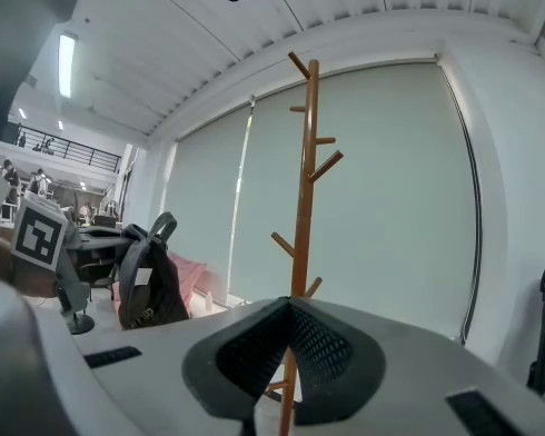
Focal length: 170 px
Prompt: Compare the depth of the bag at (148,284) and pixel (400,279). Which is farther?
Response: Pixel (400,279) is further.

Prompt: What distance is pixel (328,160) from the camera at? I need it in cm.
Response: Close to 33.4 centimetres.

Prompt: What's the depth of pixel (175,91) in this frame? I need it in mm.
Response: Looks like 1966 millimetres.

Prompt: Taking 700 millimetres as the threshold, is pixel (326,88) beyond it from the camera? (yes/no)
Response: Yes

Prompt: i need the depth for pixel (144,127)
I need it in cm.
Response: I'd say 286.8 centimetres.

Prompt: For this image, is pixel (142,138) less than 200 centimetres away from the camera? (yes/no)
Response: No

